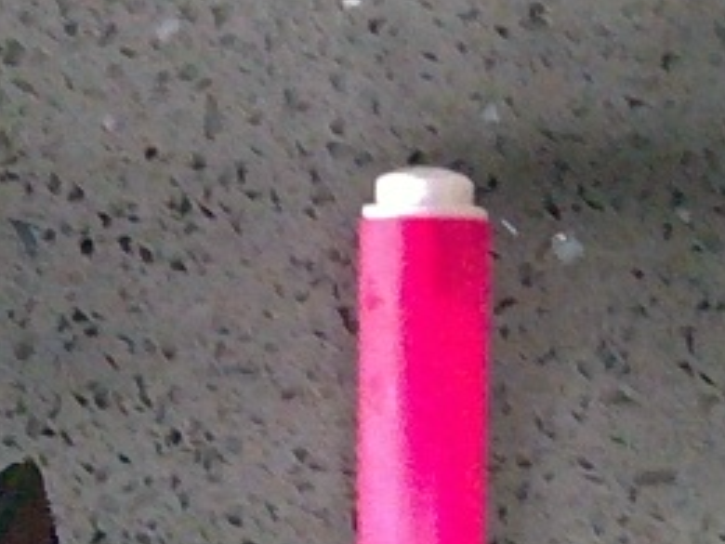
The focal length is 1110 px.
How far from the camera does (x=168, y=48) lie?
5.79 inches

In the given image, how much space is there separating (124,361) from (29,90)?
0.127 feet

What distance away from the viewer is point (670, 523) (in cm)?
13.9

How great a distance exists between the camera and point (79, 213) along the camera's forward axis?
0.15 meters

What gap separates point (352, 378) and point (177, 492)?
0.03m

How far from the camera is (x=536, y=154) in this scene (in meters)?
0.14

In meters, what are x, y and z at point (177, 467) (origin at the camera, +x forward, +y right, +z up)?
(0.148, -0.024, -0.026)

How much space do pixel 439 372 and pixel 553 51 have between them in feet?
0.14

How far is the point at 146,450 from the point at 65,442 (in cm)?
1.1

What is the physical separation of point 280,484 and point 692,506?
5.3 cm

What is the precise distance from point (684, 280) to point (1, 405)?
9.2 cm

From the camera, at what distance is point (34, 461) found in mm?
151

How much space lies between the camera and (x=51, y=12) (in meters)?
0.15

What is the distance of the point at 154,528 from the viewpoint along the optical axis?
14.8 centimetres

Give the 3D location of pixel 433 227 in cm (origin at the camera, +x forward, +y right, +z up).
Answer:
(13.3, 0.9, 0.5)

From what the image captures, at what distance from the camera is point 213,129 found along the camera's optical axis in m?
0.15

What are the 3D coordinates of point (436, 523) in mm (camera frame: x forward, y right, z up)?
(134, 9, -30)

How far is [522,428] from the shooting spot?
0.14m
